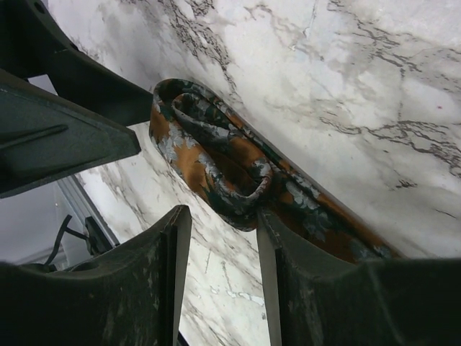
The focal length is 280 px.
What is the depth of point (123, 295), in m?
0.059
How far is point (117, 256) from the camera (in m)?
0.081
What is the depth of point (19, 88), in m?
0.128
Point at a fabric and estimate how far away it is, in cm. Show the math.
Location: (223, 161)
Edge pixels: (230, 224), (286, 160)
Span in the image = √((286 − 230)² + (224 − 160)²) = 85 px
Actual span ≈ 4.7 cm
Distance = focal length × actual span / span in the image = 280 × 4.7 / 85 = 15.5 cm
